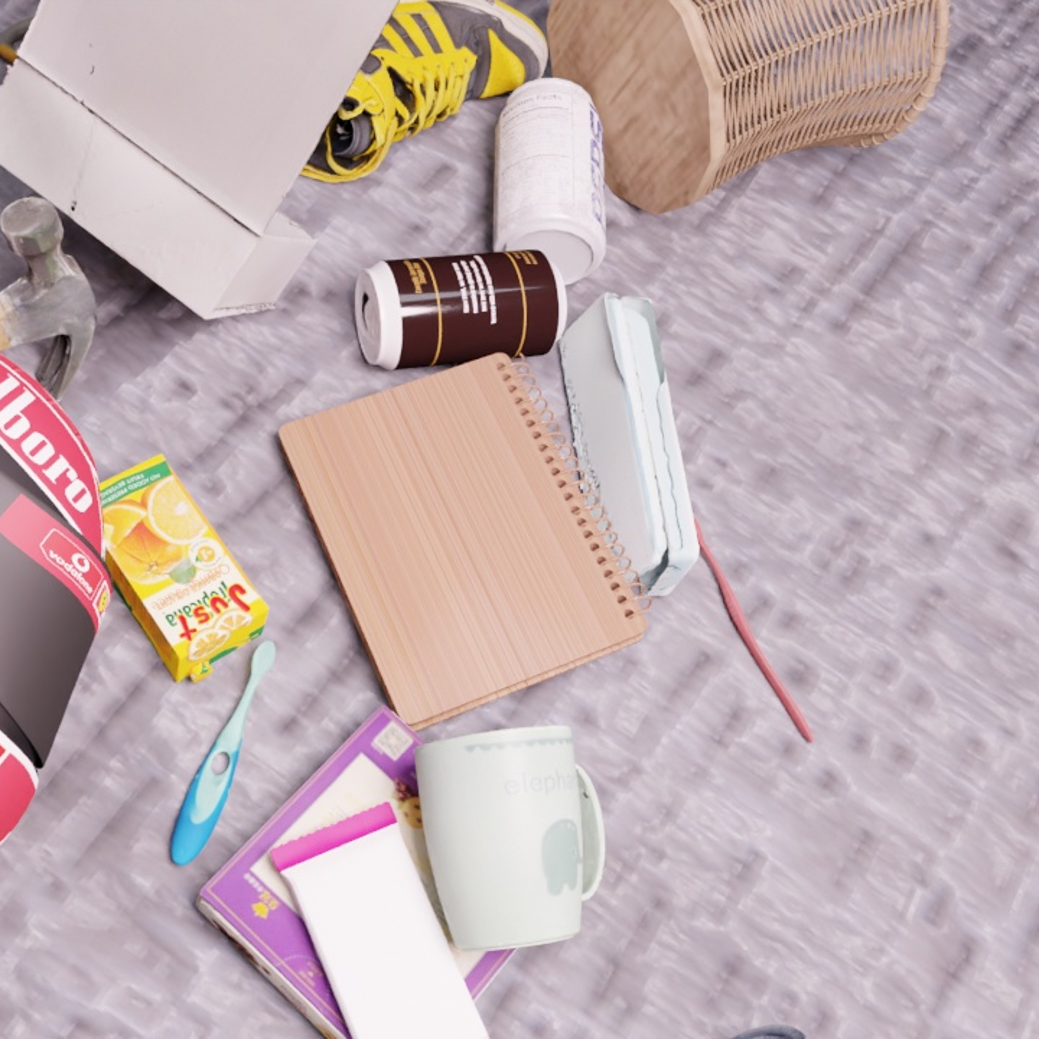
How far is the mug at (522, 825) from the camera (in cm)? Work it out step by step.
Endpoints: (510, 728), (509, 949)
Actual span ≈ 11.5 cm
Span in the image = √((510 − 509)² + (949 − 728)²) = 221 px
Focal length ≈ 1320 px
Distance from the camera = focal length × actual span ÷ span in the image = 1320 × 11.5 ÷ 221 = 68.7 cm
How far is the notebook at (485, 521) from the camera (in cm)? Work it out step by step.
Endpoints: (402, 384), (528, 688)
Actual span ≈ 20.2 cm
Span in the image = √((528 − 402)² + (688 − 384)²) = 329 px
Distance from the camera = focal length × actual span ÷ span in the image = 1320 × 20.2 ÷ 329 = 81.0 cm
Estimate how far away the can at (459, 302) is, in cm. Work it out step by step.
Endpoints: (353, 317), (566, 299)
Actual span ≈ 14.2 cm
Span in the image = √((566 − 353)² + (317 − 299)²) = 214 px
Distance from the camera = focal length × actual span ÷ span in the image = 1320 × 14.2 ÷ 214 = 87.6 cm
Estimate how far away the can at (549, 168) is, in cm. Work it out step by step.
Endpoints: (565, 80), (565, 283)
Actual span ≈ 14.5 cm
Span in the image = 283 − 80 = 203 px
Distance from the camera = focal length × actual span ÷ span in the image = 1320 × 14.5 ÷ 203 = 94.3 cm
